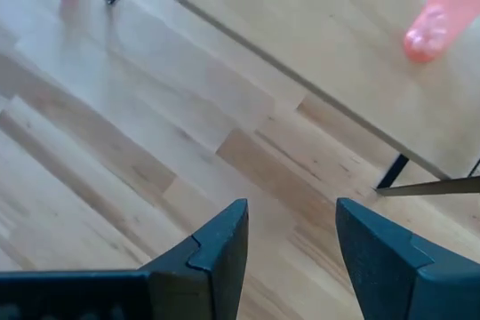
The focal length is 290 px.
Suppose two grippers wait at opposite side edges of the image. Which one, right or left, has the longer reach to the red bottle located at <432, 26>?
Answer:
left
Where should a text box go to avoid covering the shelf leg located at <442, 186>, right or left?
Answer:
left
